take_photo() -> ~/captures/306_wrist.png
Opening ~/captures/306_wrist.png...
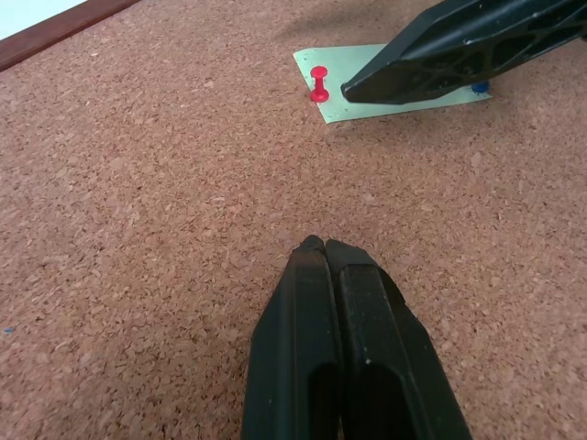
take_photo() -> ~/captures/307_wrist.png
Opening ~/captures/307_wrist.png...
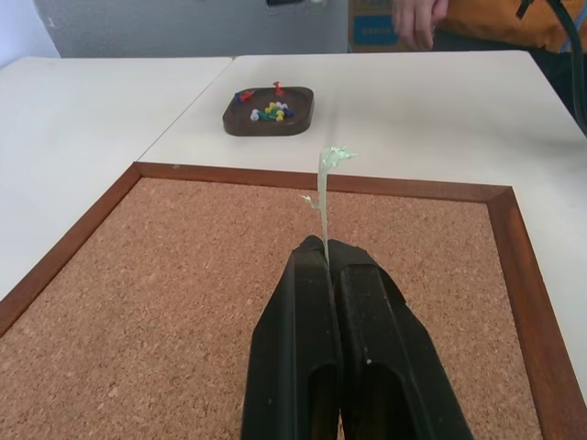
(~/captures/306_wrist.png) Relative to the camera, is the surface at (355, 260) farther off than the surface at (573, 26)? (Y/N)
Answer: N
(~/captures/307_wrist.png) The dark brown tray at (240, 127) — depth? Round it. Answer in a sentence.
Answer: The distance between the lens and the dark brown tray at (240, 127) is 36 cm.
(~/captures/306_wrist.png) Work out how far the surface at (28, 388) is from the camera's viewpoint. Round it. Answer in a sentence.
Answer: The z-distance from the camera to the surface at (28, 388) is 8 cm.
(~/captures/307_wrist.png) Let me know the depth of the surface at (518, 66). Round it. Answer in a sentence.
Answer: Measured from the camera, the surface at (518, 66) is 46 cm away.
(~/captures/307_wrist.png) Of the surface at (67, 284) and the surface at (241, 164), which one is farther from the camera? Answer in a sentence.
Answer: Between the surface at (241, 164) and the surface at (67, 284), the greater distance from the camera belongs to the surface at (241, 164).
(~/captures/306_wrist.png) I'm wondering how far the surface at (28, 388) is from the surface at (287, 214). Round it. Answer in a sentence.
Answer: The distance of the surface at (287, 214) from the surface at (28, 388) is about 8 cm.
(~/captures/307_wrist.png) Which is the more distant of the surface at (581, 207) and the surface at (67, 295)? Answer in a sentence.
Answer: Between the surface at (581, 207) and the surface at (67, 295), the object deeper in the scene is the surface at (581, 207).
